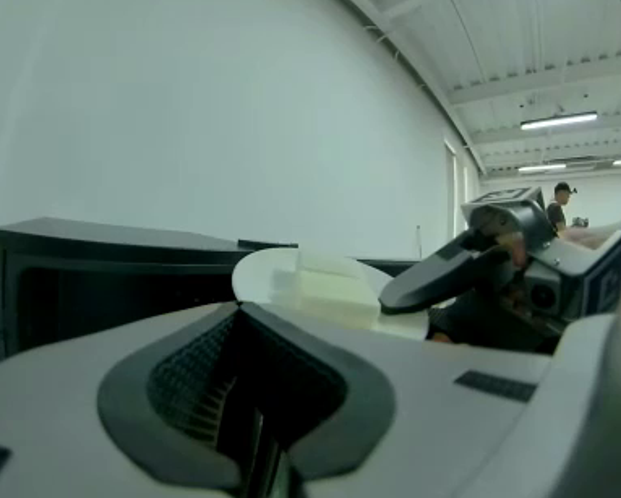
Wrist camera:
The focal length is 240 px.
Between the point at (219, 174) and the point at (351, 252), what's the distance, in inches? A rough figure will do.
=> 37
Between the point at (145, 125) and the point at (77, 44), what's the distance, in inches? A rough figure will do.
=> 15
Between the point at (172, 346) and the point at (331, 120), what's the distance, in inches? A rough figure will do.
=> 55
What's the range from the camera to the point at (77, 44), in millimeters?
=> 351
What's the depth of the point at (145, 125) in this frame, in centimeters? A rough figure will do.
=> 60
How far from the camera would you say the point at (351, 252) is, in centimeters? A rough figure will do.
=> 151
